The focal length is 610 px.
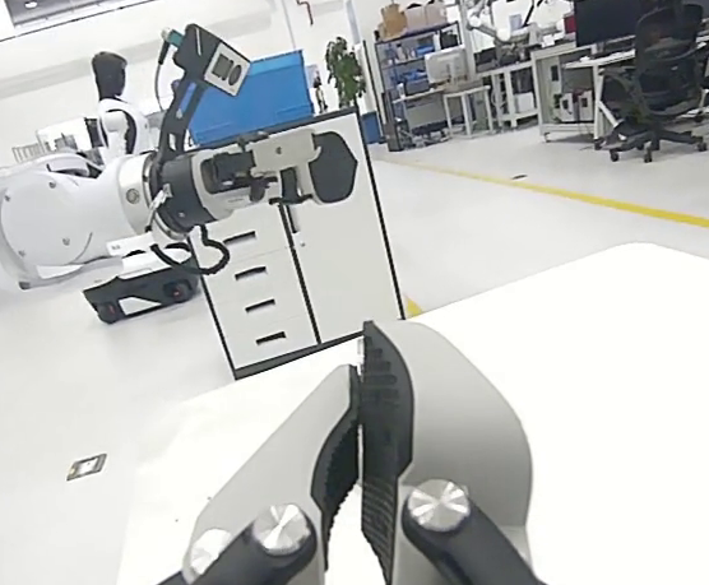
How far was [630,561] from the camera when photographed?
292 mm

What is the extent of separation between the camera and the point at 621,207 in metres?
3.863

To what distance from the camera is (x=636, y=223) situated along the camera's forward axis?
3.490m

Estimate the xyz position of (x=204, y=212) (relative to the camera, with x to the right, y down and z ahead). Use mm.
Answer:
(-115, -61, 482)

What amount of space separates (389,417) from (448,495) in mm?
24

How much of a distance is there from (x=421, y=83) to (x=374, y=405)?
24.354 feet

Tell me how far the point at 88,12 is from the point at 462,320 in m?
7.363

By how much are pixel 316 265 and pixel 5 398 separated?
7.033 feet

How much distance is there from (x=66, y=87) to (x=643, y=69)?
572.0 cm

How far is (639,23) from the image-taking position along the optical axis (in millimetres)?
5234

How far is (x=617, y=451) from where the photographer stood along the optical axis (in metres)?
0.377

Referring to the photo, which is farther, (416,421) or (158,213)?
(158,213)

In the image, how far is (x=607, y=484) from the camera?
0.350m

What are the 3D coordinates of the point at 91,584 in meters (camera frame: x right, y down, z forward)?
(-0.764, 0.855, 1.636)

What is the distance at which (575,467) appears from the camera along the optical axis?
0.374 meters

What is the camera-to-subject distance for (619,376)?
0.461 meters

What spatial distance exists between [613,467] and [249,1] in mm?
7438

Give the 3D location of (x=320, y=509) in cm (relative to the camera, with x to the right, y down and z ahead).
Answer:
(-0.5, 3.5, 9.5)

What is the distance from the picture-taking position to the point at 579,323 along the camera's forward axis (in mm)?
562
